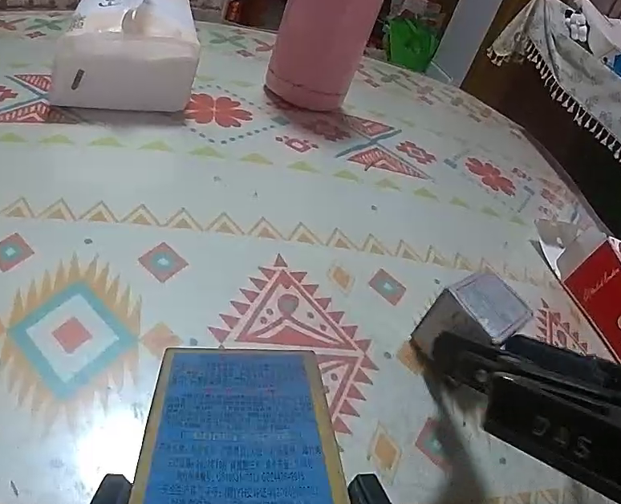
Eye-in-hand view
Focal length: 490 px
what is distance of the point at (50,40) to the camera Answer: approx. 38.4 centimetres
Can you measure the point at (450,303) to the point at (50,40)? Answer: approx. 40.7 centimetres
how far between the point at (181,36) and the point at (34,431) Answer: approx. 25.6 centimetres
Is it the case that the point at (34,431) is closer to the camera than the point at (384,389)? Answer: yes
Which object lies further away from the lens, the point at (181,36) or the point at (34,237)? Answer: the point at (181,36)
